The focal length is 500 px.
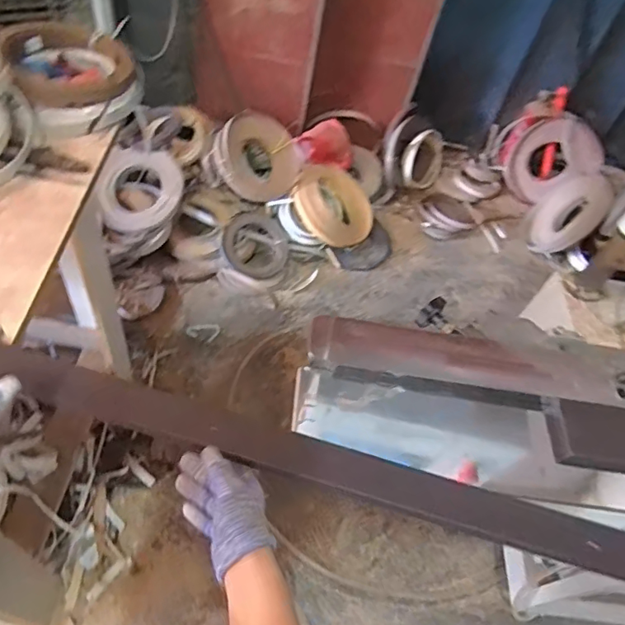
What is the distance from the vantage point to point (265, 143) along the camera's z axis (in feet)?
5.894

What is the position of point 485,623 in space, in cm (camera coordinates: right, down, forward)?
(40.0, 72.5, 113.1)

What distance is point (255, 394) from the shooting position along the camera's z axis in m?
1.513

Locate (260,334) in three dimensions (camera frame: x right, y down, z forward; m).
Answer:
(-0.168, 0.073, 1.593)

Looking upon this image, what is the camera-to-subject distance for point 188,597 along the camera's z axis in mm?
1108

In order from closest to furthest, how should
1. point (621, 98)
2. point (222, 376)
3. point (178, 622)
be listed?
point (178, 622) → point (222, 376) → point (621, 98)

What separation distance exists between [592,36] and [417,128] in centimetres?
76.1

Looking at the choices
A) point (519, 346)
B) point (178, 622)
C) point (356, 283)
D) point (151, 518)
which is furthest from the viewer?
point (356, 283)

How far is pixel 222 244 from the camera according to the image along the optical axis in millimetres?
1657

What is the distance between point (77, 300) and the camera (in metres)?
1.170

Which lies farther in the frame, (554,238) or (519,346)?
(554,238)

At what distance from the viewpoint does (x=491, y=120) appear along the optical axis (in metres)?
2.168

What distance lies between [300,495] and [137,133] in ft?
4.276

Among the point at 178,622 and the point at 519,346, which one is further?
the point at 178,622

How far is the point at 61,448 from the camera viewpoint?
109.2 centimetres

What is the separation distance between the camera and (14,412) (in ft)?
3.648

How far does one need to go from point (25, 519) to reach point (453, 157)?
1966mm

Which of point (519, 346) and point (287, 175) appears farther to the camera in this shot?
point (287, 175)

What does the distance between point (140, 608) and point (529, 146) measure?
2.119 m

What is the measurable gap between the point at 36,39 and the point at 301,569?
1.226 m

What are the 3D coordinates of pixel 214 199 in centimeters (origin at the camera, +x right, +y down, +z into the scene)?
(-33.7, -37.9, 172.5)

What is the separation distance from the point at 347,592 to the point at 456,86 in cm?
175.3

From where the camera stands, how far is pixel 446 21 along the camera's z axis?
5.920 ft
